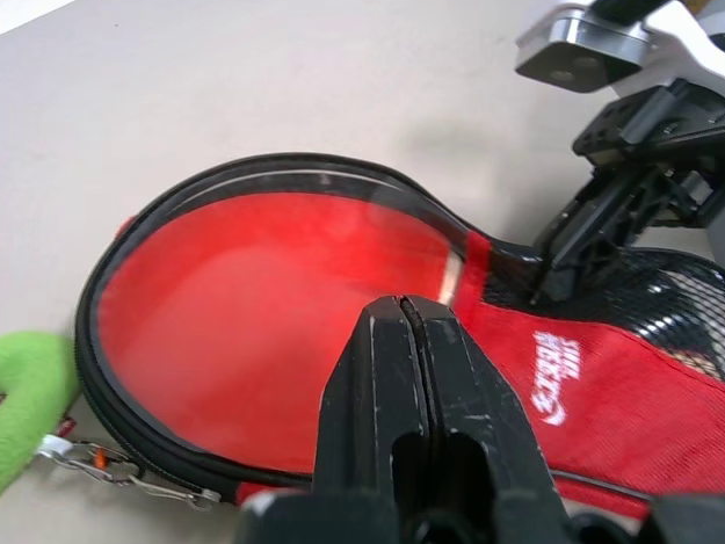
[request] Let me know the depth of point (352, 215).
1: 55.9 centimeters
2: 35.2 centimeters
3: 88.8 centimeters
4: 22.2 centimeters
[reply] 4: 22.2 centimeters
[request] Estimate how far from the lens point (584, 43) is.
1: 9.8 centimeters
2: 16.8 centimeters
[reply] 2: 16.8 centimeters
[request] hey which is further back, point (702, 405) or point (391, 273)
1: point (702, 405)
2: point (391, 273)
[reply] 2: point (391, 273)
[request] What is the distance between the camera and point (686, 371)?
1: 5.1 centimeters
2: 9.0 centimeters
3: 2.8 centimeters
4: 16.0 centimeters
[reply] 4: 16.0 centimeters
